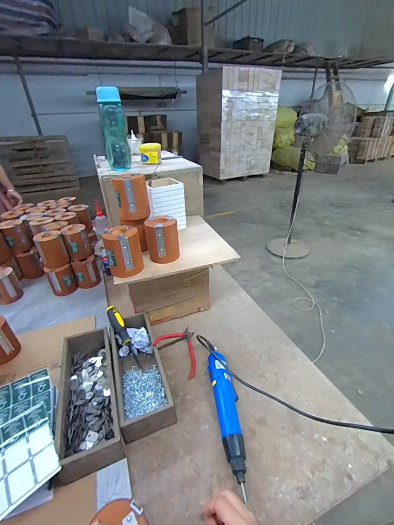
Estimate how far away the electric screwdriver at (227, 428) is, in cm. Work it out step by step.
Opposite edges: (215, 349), (247, 506)
Real size across the view ≈ 31.8 cm
Size in the image = √((247 - 215)² + (506 - 349)²) = 160 px
Focal length ≈ 250 px
Depth = focal length × real size / size in the image = 250 × 31.8 / 160 = 49.7 cm
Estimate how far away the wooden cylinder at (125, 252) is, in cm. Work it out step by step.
Opposite edges: (118, 226), (128, 277)
Real size across the view ≈ 12.4 cm
Size in the image = √((128 - 118)² + (277 - 226)²) = 52 px
Depth = focal length × real size / size in the image = 250 × 12.4 / 52 = 59.6 cm
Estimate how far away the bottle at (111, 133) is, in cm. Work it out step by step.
Opposite edges: (106, 86), (121, 171)
Real size across the view ≈ 27.8 cm
Size in the image = √((121 - 106)² + (171 - 86)²) = 86 px
Depth = focal length × real size / size in the image = 250 × 27.8 / 86 = 80.8 cm
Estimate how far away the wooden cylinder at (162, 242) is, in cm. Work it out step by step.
Opposite edges: (162, 216), (162, 264)
Real size across the view ≈ 12.2 cm
Size in the image = 264 - 216 = 48 px
Depth = focal length × real size / size in the image = 250 × 12.2 / 48 = 63.5 cm
